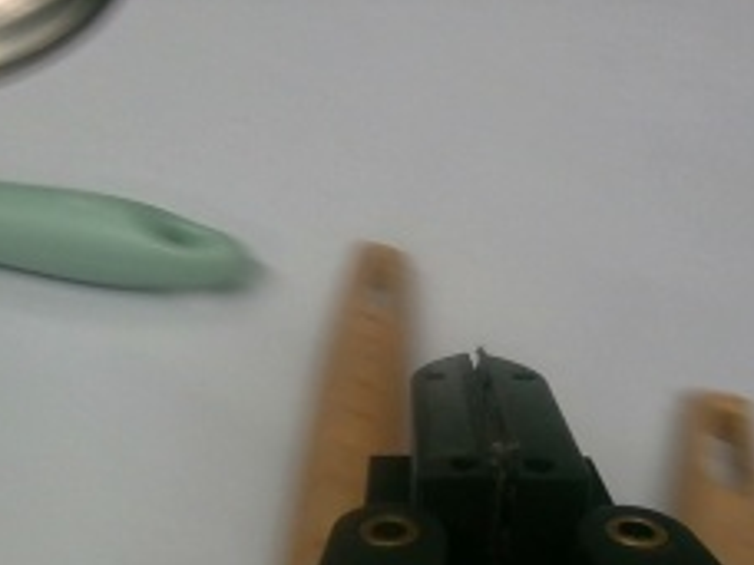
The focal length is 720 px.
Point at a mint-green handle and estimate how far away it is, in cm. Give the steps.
Location: (31, 229)
Edge pixels: (21, 270), (35, 185)
Apparent span = √((35 - 21)² + (270 - 185)²) = 86 px
Actual span ≈ 2.4 cm
Distance from the camera = focal length · actual span / apparent span = 720 · 2.4 / 86 = 20.1 cm
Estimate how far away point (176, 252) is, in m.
0.20
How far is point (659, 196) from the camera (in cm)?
22.1
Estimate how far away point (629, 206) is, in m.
0.22
